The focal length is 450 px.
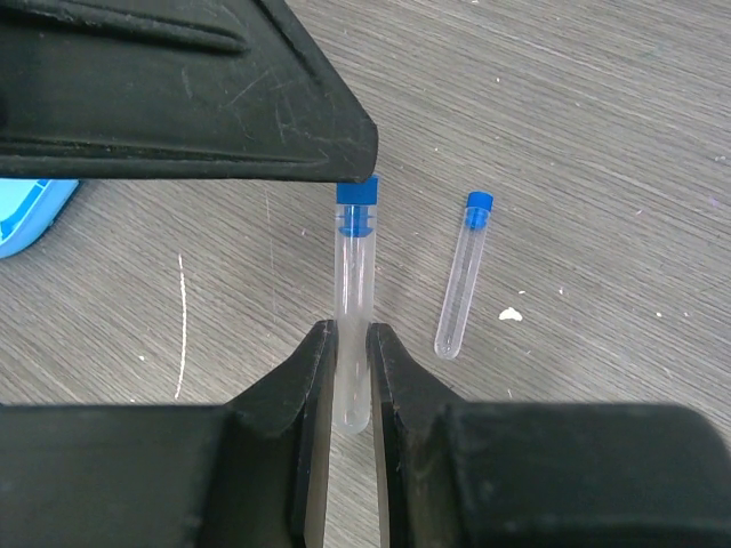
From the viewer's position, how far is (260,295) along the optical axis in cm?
24.2

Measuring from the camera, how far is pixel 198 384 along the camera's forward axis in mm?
238

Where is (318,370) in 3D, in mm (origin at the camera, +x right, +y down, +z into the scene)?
(-9, 20, 99)

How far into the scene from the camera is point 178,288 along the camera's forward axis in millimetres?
251

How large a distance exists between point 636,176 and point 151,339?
27.0 centimetres

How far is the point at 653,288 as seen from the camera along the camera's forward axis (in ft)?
0.69

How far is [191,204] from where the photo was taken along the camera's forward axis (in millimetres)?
261

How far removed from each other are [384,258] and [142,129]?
0.17 meters

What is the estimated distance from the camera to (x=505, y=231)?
22.8 cm

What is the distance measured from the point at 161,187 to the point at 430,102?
165mm

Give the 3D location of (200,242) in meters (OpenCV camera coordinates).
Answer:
(-0.090, -0.021, 0.255)

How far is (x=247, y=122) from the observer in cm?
8.6

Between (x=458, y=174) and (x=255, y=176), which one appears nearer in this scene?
(x=255, y=176)

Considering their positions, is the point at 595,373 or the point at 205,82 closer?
the point at 205,82

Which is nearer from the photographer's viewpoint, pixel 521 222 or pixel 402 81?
pixel 521 222

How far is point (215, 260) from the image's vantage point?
25.1 centimetres

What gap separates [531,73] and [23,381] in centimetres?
33.5

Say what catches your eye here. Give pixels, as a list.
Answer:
- clear glass tube (352,274)
